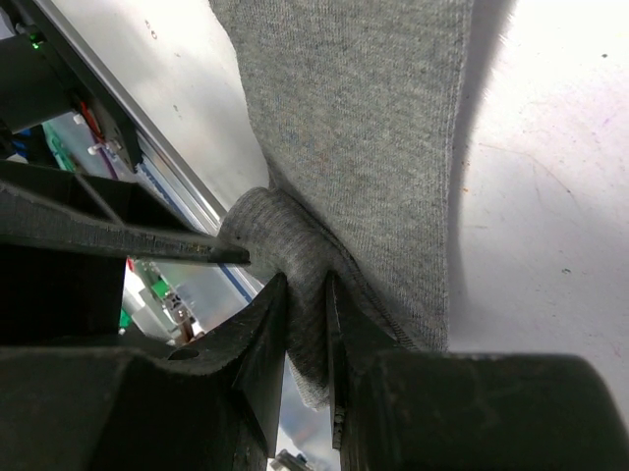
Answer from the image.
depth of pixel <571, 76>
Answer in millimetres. It's 63 mm away.
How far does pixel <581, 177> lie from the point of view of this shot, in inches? Pixel <581, 177> sits about 2.8 in away.
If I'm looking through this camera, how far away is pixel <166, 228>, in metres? 0.139 m or so.
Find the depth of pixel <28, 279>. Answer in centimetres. It's roughly 13.8 cm from the lens.
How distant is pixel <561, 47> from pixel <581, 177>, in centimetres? Best guess: 2.4 cm.
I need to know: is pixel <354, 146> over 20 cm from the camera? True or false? false
